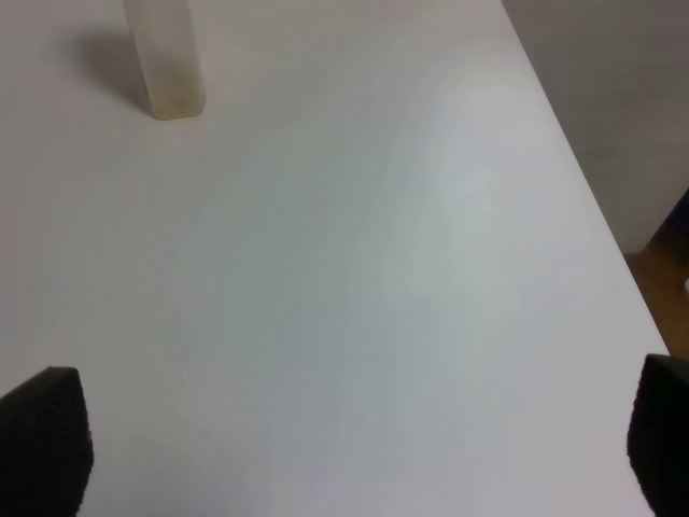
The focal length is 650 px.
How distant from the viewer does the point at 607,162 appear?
3.742 feet

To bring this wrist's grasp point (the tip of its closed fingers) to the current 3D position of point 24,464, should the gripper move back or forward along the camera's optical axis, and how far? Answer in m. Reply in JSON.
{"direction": "back", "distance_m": 0.024}

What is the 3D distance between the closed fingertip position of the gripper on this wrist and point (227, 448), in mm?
231

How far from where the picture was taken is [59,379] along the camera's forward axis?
4.28 inches

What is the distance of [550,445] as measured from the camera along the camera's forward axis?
34.6cm

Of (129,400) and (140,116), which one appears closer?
(129,400)

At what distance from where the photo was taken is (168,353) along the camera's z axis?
366 mm

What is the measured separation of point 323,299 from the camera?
1.304 feet

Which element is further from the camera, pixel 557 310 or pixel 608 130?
pixel 608 130

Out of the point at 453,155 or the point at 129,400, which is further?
the point at 453,155

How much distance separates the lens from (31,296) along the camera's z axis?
38.3 cm

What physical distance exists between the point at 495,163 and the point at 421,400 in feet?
0.695

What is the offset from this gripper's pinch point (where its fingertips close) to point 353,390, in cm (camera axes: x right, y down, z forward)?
(0.1, 4.2, 23.9)

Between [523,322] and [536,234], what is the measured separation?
77mm

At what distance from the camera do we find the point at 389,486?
325mm

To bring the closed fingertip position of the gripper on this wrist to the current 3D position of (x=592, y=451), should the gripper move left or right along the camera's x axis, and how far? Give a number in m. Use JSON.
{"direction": "right", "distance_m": 0.126}

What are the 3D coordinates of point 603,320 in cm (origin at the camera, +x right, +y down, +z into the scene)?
(15.6, 3.7, 40.2)

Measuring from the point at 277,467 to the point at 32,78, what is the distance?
36.8 cm

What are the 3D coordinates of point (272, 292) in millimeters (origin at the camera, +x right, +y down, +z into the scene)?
(-45, 20, 399)

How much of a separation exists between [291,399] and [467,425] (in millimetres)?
95

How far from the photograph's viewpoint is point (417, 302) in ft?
1.317

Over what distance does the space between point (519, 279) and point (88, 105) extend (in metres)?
0.339

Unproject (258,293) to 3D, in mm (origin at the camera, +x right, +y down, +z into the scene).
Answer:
(-53, 21, 398)

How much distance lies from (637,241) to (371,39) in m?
0.967

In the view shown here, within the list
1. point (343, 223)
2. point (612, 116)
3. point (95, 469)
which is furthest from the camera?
point (612, 116)

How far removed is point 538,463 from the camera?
0.339 metres

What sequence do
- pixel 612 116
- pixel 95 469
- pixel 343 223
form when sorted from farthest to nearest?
pixel 612 116 → pixel 343 223 → pixel 95 469
